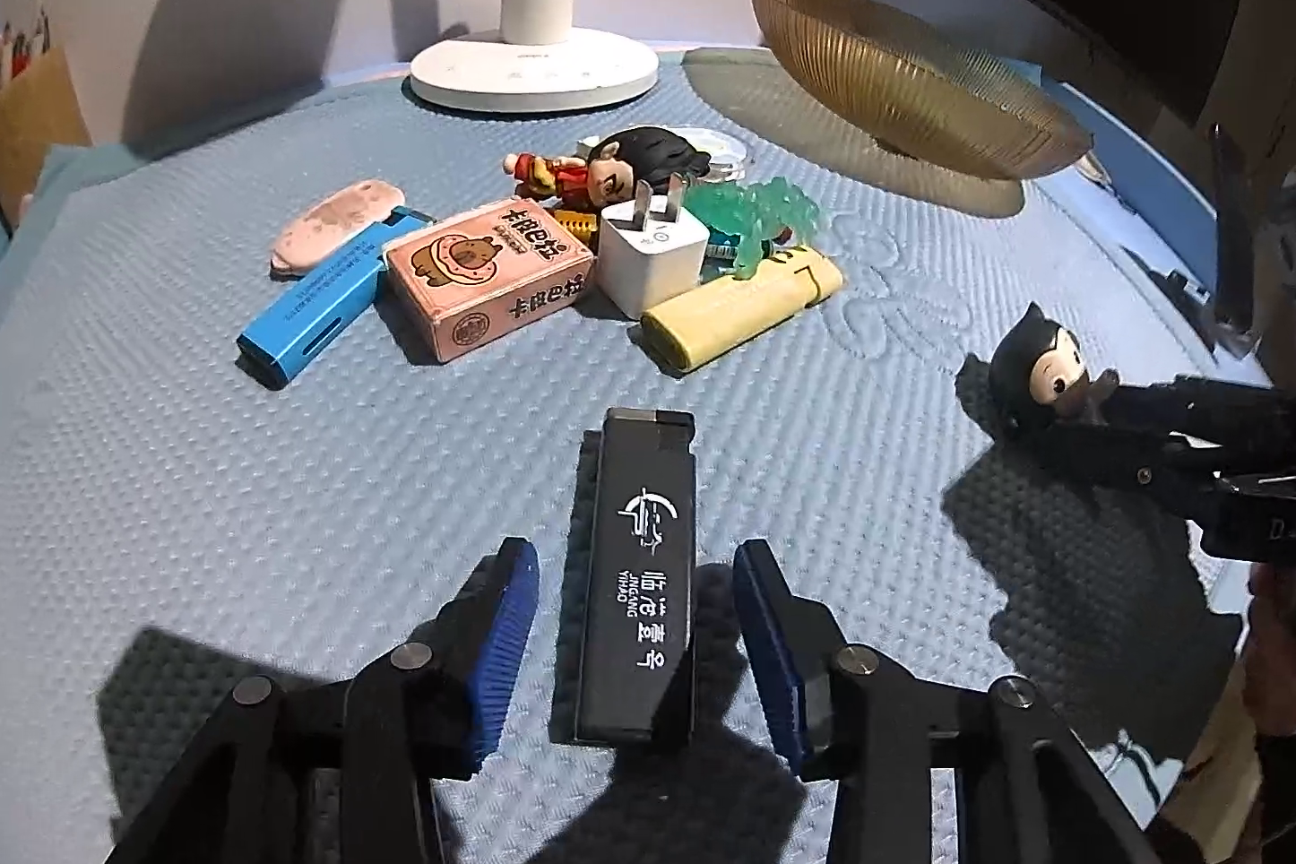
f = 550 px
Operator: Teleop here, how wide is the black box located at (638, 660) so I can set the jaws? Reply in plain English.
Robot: From the image, the width of the black box located at (638, 660) is estimated at 2.2 centimeters.
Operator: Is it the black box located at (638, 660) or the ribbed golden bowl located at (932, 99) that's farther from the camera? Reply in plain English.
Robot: Between the black box located at (638, 660) and the ribbed golden bowl located at (932, 99), the one lying at greater depth is the ribbed golden bowl.
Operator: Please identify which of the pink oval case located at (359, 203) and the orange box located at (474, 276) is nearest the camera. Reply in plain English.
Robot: For the pink oval case located at (359, 203) versus the orange box located at (474, 276), closer to the camera is the orange box.
